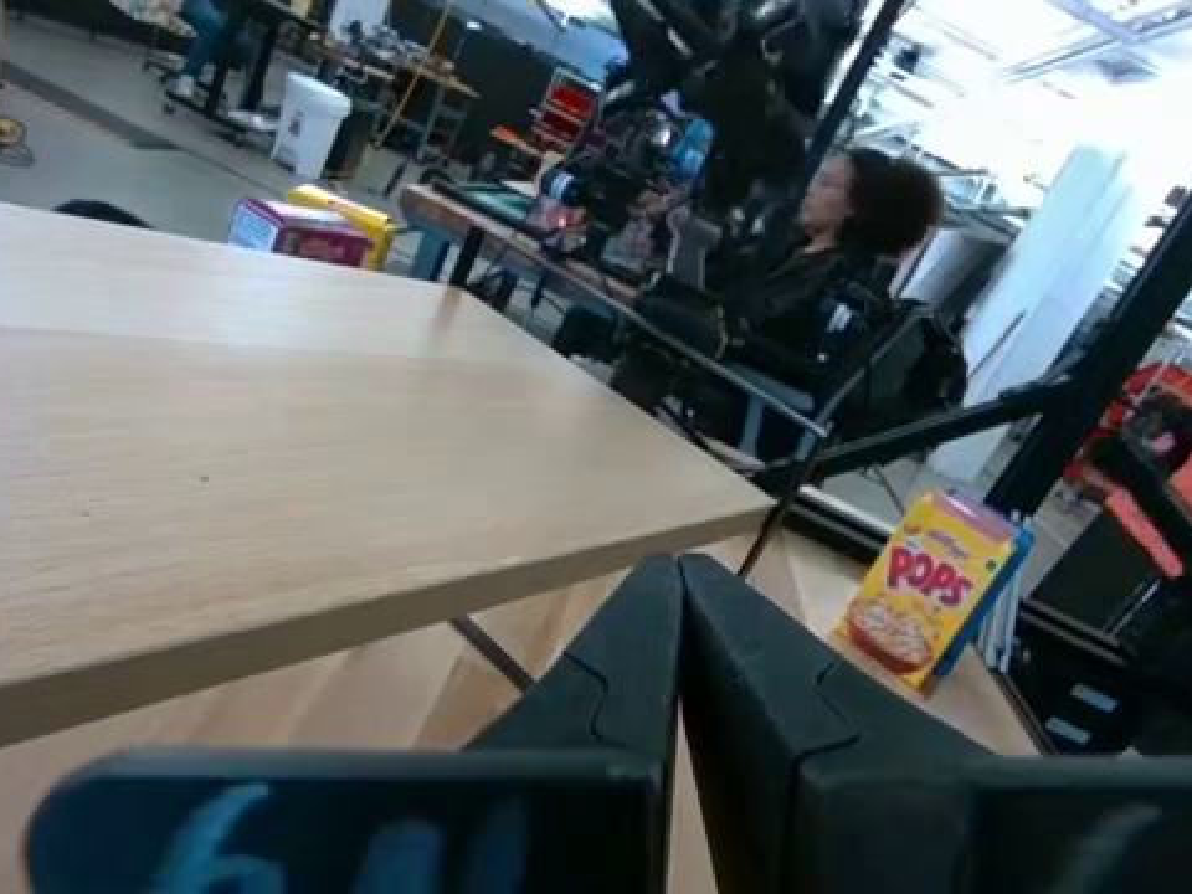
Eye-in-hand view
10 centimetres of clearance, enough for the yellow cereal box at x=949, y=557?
yes
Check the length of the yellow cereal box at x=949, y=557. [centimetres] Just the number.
14.1
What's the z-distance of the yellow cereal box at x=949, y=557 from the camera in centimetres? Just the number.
59.2
